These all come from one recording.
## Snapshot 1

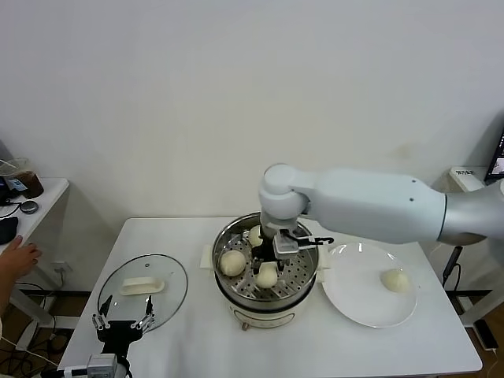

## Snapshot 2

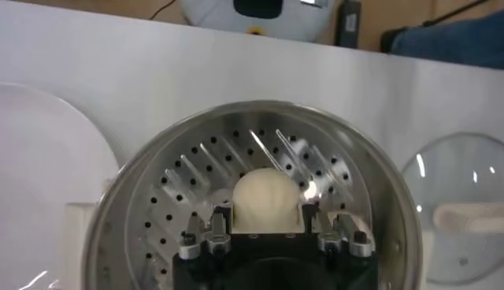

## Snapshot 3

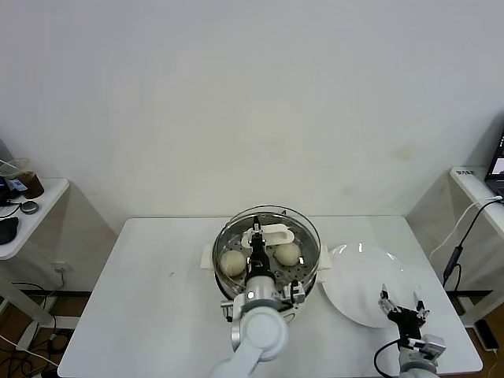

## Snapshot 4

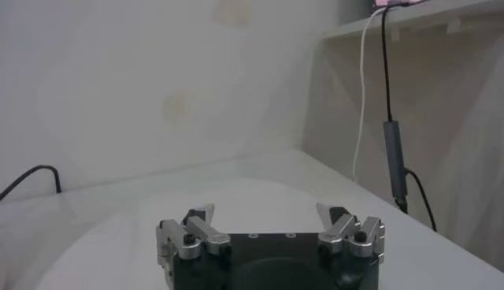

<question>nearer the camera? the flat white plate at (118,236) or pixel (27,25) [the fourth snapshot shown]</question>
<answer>the flat white plate at (118,236)</answer>
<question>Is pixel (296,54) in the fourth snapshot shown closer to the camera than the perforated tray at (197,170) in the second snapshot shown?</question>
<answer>nope</answer>
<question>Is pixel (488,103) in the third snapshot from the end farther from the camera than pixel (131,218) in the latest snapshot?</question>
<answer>yep</answer>
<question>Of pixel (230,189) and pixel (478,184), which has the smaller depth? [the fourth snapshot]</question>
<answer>pixel (230,189)</answer>
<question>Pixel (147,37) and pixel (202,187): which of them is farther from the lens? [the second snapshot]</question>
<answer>pixel (147,37)</answer>
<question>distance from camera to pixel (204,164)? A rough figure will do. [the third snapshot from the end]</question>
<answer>approximately 278 millimeters</answer>
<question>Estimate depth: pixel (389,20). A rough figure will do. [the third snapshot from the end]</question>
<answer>approximately 1183 millimeters</answer>
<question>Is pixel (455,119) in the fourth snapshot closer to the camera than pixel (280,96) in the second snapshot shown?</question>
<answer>nope</answer>
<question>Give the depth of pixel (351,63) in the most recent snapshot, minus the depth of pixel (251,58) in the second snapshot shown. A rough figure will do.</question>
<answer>240 millimeters</answer>
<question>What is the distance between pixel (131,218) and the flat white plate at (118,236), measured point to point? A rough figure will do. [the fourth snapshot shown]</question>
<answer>approximately 35 millimeters</answer>
